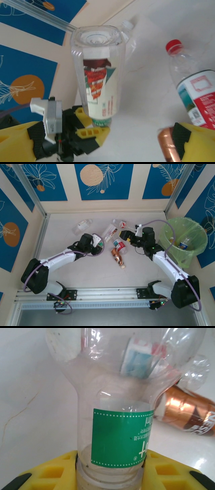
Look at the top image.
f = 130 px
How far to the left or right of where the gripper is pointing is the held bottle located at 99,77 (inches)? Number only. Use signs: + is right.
-0.4

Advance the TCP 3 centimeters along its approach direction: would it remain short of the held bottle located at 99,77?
Yep.

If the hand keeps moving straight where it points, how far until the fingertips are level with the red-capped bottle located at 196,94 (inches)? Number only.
3.9

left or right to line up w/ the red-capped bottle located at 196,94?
right

